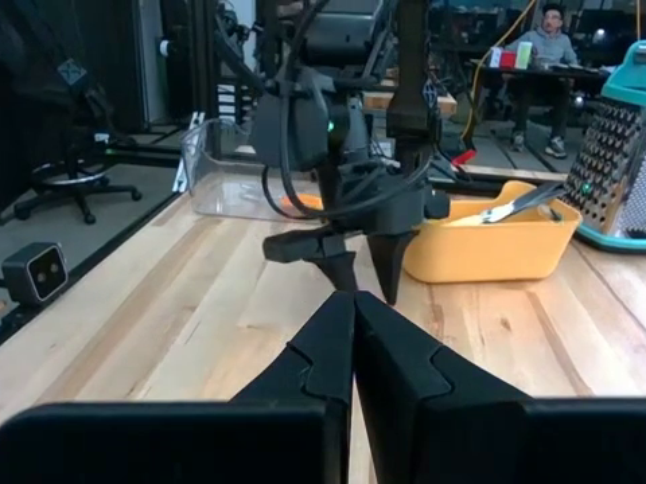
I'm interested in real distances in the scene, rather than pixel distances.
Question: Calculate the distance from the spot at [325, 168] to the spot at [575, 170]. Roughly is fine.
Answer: 45 centimetres

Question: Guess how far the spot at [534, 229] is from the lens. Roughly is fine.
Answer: 48 centimetres

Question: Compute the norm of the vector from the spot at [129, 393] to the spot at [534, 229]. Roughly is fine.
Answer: 43 centimetres

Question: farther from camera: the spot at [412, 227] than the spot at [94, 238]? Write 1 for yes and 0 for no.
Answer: 0

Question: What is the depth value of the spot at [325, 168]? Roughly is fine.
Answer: 37 centimetres

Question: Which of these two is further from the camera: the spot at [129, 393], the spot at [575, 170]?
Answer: The spot at [575, 170]

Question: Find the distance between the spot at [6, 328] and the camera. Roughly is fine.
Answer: 38 centimetres

